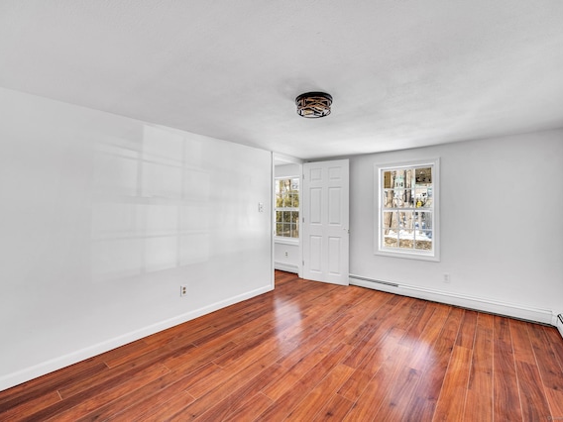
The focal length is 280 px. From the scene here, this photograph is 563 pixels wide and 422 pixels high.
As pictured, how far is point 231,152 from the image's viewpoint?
12.8ft

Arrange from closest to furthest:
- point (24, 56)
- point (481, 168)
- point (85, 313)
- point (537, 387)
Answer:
point (24, 56) < point (537, 387) < point (85, 313) < point (481, 168)

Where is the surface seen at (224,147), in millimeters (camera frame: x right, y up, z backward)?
(-775, 870, -3808)

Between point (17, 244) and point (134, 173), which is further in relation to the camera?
point (134, 173)

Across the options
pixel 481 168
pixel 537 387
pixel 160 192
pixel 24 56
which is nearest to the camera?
pixel 24 56

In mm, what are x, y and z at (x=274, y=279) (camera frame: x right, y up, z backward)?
(-130, -1205, -4891)

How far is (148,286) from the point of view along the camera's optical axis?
2999 millimetres

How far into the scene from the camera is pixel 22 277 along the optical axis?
221 cm

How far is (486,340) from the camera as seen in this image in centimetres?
288

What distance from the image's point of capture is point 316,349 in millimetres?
2696

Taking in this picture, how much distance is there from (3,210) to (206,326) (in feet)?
6.97

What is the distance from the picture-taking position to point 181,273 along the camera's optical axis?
3.31 meters

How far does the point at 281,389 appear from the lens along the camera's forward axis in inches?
82.7

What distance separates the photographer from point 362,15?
1304 mm

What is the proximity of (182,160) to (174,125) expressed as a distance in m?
0.42

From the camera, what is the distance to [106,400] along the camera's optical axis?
78.4 inches

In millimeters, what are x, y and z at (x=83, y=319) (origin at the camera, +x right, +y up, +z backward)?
(-1777, -975, -2518)

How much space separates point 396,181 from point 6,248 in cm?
472

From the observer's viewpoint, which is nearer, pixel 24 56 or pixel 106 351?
pixel 24 56

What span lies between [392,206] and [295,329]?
8.59 ft

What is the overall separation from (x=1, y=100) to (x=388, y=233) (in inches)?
189

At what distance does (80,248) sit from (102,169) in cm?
74
